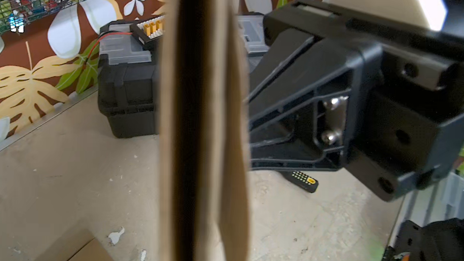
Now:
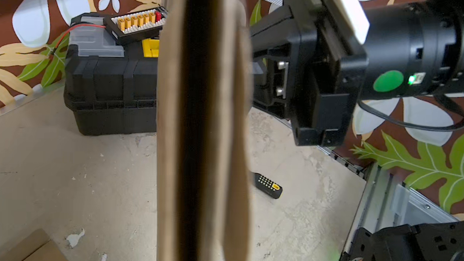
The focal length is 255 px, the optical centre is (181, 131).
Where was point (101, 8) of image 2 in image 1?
[126, 13]
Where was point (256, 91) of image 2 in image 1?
moved
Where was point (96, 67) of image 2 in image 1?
[126, 73]
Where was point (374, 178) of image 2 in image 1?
hidden
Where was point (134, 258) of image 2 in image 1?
hidden
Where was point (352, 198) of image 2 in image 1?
hidden
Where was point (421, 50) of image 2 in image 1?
moved
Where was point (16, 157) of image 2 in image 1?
[59, 162]
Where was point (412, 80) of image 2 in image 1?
moved
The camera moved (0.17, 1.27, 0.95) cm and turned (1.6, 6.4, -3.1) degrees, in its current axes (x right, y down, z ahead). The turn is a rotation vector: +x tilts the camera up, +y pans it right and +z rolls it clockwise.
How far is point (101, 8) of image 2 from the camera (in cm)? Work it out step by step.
In image 1: (126, 13)
Lens distortion: small, but non-square pixels can throw off triangulation
Estimated depth: about 67.1 cm
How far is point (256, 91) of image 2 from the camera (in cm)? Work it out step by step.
In image 1: it moved, so can't triangulate
Estimated depth: about 20.1 cm
